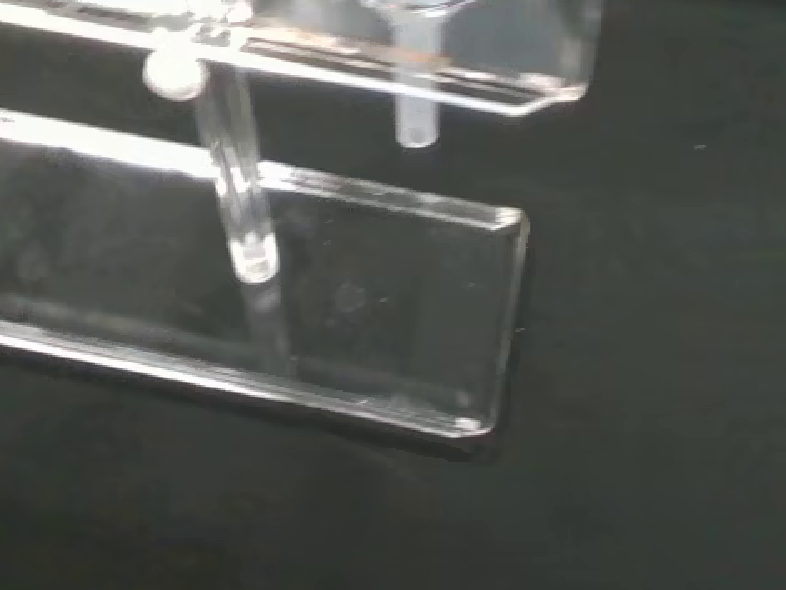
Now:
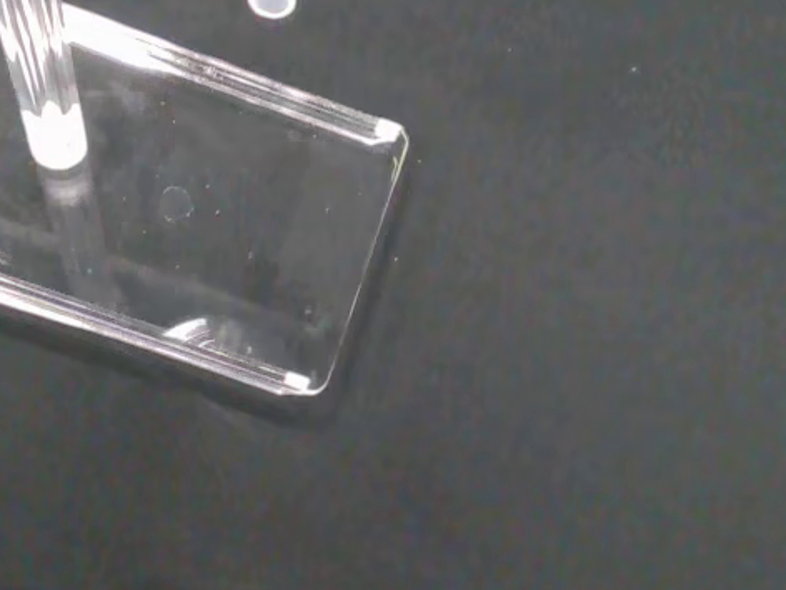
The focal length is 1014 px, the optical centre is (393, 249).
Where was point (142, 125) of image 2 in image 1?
[314, 240]
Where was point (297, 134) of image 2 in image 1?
[434, 229]
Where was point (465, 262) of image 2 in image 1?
[588, 313]
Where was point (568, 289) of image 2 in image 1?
[680, 324]
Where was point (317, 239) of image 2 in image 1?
[463, 310]
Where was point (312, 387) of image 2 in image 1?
[481, 428]
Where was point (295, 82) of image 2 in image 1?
[427, 188]
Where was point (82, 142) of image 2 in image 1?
[276, 259]
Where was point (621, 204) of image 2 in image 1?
[715, 247]
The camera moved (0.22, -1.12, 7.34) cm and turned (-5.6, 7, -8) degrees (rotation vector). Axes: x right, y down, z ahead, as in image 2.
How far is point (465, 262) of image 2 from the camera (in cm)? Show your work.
In image 1: (588, 313)
Lens distortion: small
Without the rotation = (588, 313) rotated by (5.6, -7, 8) degrees = (458, 231)
Parallax in y = 231 - 262 = -31 px
Pixels from centre = 231 - 249 = -18 px
Depth = (focal length · move down - pixels from centre · move ahead) / parallax = (1014 · (-1.12) - (-18) · 7.34) / (-31) = (-1135.68 - (-132.12)) / (-31) = -1003.56 / (-31) = 32.4 cm
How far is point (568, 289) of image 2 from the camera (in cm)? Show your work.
In image 1: (680, 324)
Lens distortion: small
Without the rotation = (680, 324) rotated by (5.6, -7, 8) degrees = (544, 254)
Parallax in y = 254 - 289 = -35 px
Pixels from centre = 254 - 249 = 5 px
Depth = (focal length · move down - pixels from centre · move ahead) / parallax = (1014 · (-1.12) - 5 · 7.34) / (-35) = (-1135.68 - 36.7) / (-35) = -1172.38 / (-35) = 33.5 cm
